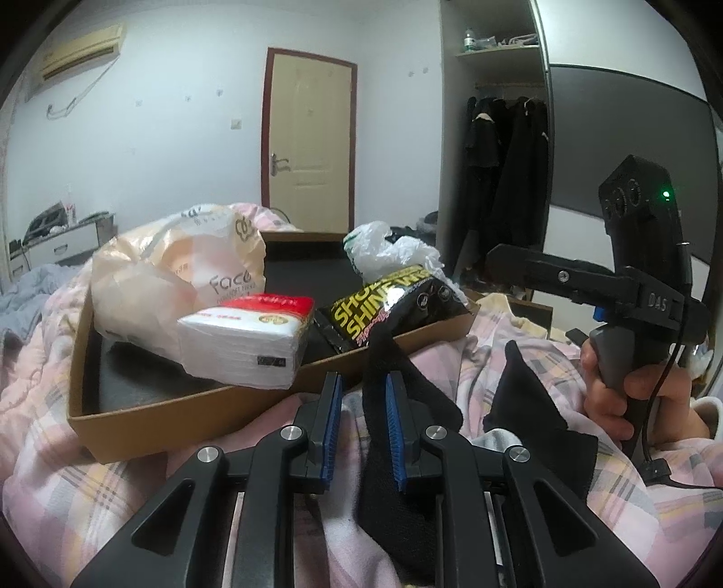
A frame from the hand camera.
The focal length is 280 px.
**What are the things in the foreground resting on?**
They are resting on pink plaid bedding in a bedroom.

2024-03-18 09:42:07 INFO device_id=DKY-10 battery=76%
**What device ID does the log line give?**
DKY-10

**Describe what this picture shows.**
A hand holds a black gripper device beside an open box of bags and packets and some black cloth items, with another gripper's jaws at the front and a door and open wardrobe behind.

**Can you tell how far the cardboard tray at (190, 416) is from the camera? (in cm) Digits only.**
9.8

